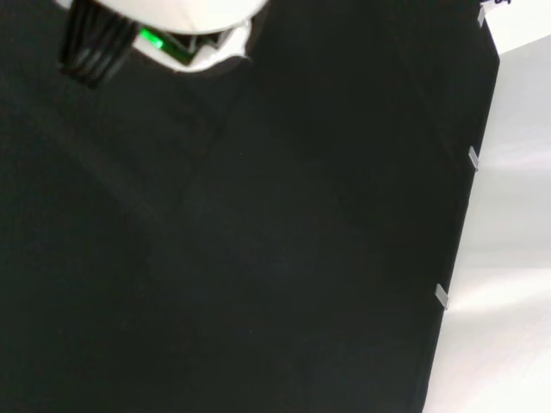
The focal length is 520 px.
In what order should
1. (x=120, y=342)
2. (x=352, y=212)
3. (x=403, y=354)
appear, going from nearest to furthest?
(x=120, y=342), (x=352, y=212), (x=403, y=354)

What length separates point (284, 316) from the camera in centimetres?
49.2

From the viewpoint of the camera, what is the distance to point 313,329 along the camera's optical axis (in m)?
0.527

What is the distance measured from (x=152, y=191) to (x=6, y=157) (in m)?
0.102

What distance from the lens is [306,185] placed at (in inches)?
20.59

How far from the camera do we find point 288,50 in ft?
1.656

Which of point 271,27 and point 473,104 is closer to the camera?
point 271,27

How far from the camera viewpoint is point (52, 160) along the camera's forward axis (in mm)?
322

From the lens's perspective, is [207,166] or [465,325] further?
[465,325]

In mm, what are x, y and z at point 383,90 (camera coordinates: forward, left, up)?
(649, -130, 144)

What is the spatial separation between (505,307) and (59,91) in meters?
0.634

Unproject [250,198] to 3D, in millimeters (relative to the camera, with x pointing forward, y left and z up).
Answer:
(459, 24, 8)

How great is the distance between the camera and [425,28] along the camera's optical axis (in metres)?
0.748

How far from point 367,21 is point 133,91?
35.4 cm

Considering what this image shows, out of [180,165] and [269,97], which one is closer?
[180,165]

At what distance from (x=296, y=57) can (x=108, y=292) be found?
0.291m

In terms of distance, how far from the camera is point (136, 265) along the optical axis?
367mm

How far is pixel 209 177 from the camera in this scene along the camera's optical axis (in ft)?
1.384

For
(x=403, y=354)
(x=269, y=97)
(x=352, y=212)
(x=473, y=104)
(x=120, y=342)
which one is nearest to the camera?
(x=120, y=342)

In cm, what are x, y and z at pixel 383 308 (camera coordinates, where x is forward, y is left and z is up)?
(63.9, -12.8, -12.3)

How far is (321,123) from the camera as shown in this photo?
0.545 meters

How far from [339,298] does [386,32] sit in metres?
0.335
